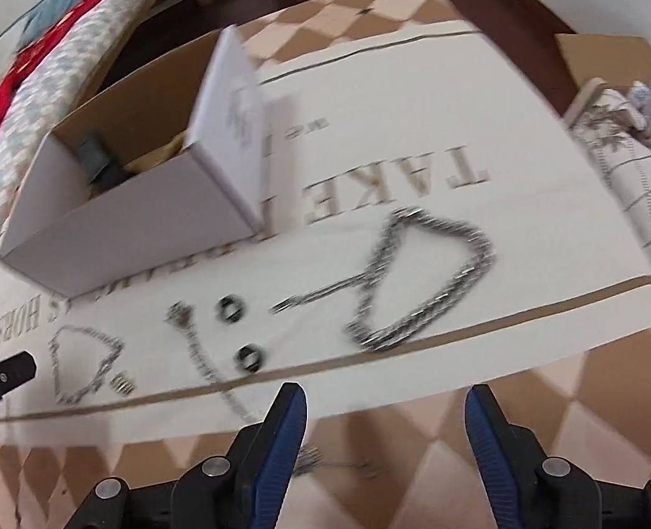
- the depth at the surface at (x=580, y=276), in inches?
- 5.8 in
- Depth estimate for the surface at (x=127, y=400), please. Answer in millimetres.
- 190 mm
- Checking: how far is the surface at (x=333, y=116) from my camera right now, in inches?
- 9.3 in
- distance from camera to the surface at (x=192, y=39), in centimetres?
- 146.5 cm
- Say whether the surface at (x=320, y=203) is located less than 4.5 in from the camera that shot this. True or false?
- false
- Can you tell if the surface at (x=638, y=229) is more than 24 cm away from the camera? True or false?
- true
